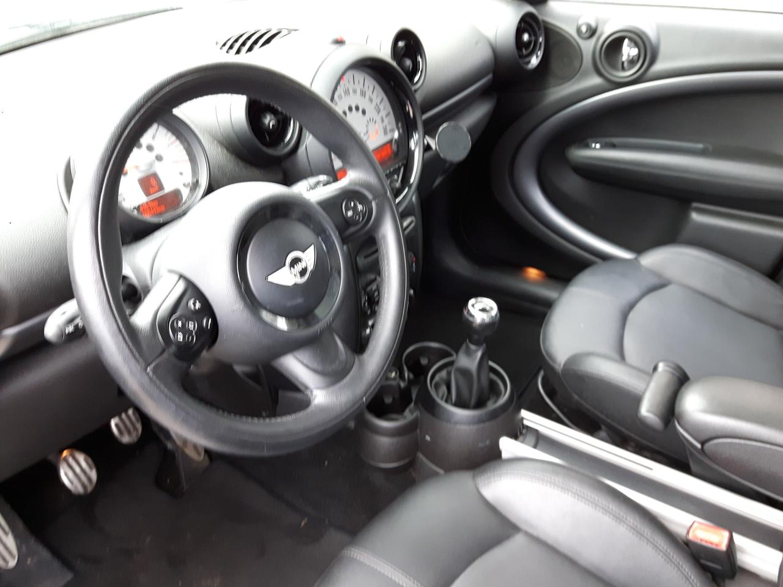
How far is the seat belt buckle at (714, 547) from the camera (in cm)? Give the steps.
Edges: (714, 525), (714, 578)
Actual size ~ 6.7 cm
Size in the image = 578 - 525 = 53 px
Focal length ~ 700 px
Distance = focal length * actual size / size in the image = 700 * 6.7 / 53 = 88.5 cm
